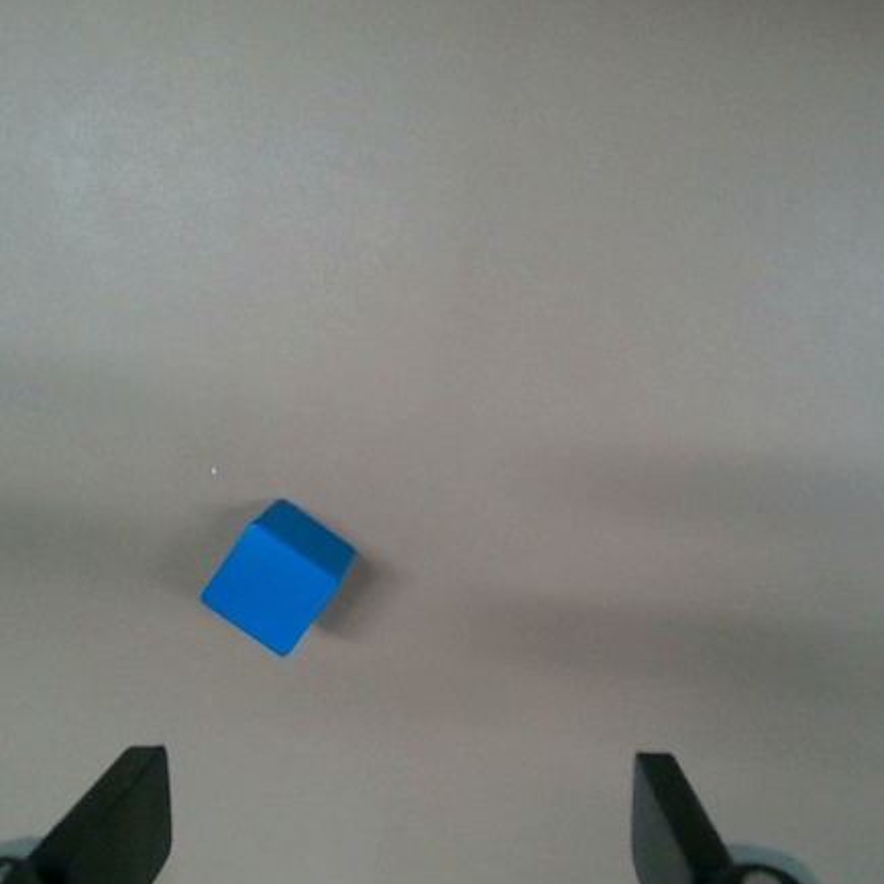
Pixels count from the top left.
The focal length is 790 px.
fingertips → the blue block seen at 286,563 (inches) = 8.5
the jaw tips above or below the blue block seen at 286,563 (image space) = below
